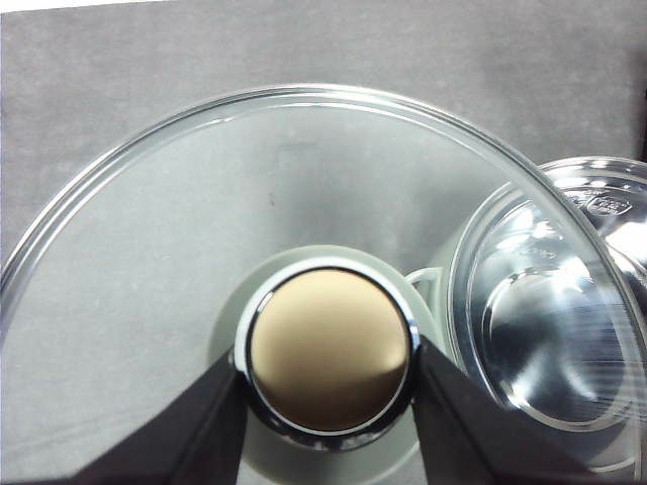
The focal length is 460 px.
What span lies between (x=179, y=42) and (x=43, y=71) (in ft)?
0.516

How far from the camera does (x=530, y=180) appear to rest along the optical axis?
0.175 meters

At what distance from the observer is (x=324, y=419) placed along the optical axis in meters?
0.096

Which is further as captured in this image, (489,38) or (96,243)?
(489,38)

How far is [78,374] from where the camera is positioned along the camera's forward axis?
0.407m

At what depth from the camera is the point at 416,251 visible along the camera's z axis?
45.8 centimetres

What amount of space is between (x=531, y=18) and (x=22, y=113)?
1.995 feet

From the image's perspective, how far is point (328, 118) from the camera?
0.516m

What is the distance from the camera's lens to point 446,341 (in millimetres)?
328

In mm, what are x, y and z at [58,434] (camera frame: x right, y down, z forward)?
(-235, 163, 388)

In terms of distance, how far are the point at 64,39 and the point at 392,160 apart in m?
0.420

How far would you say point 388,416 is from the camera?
0.319ft

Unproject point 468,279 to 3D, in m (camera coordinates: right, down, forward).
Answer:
(0.098, 0.028, 0.341)

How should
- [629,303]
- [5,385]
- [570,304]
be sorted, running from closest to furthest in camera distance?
1. [629,303]
2. [570,304]
3. [5,385]

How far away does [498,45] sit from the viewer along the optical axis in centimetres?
55.6

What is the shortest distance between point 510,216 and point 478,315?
8.2 centimetres

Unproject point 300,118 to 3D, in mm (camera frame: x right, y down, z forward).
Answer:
(-40, -139, 517)

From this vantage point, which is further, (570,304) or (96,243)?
(96,243)

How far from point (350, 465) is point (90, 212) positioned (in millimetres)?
448

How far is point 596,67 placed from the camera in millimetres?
546

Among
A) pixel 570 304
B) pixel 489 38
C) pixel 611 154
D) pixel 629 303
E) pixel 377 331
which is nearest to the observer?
pixel 377 331

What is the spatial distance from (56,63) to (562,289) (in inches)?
23.24

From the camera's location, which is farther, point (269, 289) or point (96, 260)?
point (96, 260)
